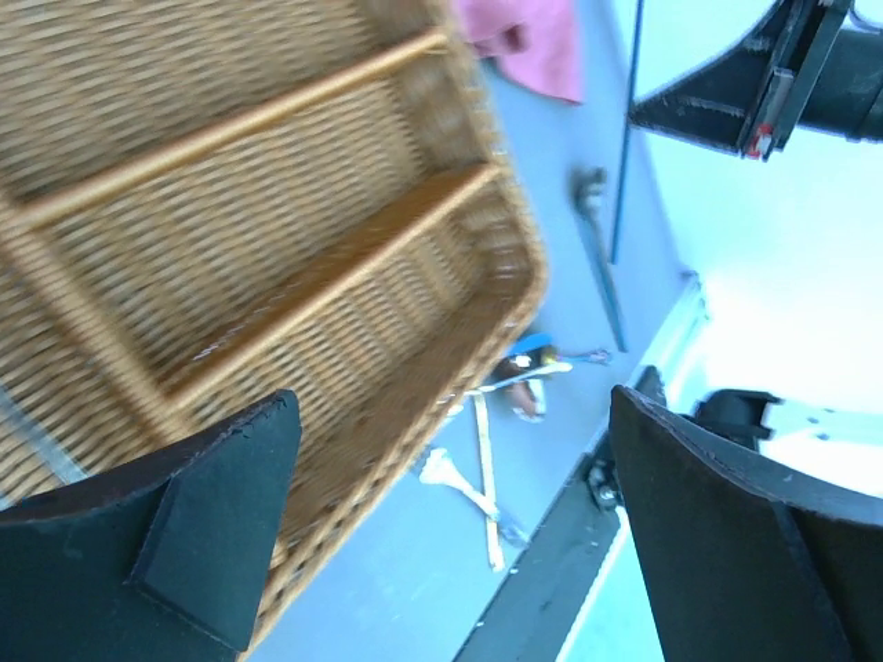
The distance from the fingertips to the woven tray at x=262, y=199 is 20.4 centimeters.
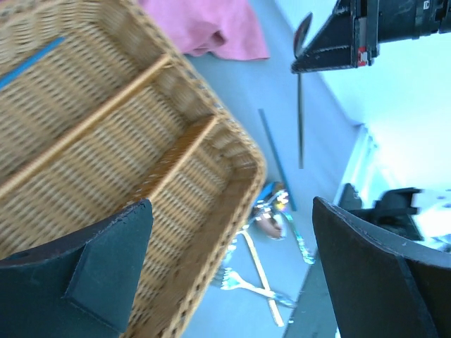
The distance from the fingertips to the woven tray at x=111, y=123 is 21.5 centimeters.
